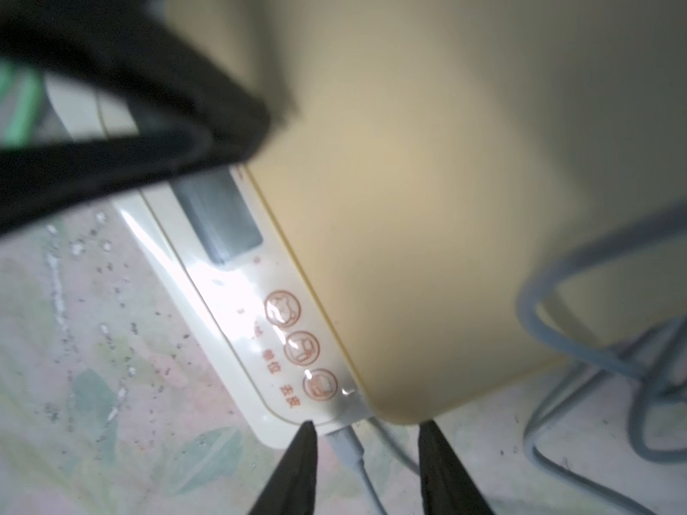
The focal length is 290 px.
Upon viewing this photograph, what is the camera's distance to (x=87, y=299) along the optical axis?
0.124 metres

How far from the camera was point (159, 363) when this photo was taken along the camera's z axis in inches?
5.08

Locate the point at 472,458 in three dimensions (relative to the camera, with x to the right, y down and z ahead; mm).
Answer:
(61, 89, 131)

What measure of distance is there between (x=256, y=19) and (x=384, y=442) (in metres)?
0.153

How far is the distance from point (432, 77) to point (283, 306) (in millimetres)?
85

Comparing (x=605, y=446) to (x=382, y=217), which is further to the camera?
(x=605, y=446)

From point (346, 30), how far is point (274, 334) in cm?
9.6

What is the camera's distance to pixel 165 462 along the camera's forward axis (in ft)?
0.465

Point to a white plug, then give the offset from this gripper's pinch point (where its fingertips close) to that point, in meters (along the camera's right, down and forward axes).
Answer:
(346, 443), offset (-0.005, 0.027, 0.039)

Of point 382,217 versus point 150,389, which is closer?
point 382,217

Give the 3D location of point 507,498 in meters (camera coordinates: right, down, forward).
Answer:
(0.082, 0.112, 0.135)

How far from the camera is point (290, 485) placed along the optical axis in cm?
6.7

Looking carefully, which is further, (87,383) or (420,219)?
(87,383)

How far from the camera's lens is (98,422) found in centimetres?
13.8

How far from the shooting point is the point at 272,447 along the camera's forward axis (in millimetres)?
133

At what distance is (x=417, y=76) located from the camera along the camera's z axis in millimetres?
71

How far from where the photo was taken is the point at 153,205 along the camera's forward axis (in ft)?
0.361

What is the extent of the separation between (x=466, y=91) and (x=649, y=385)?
0.145 meters
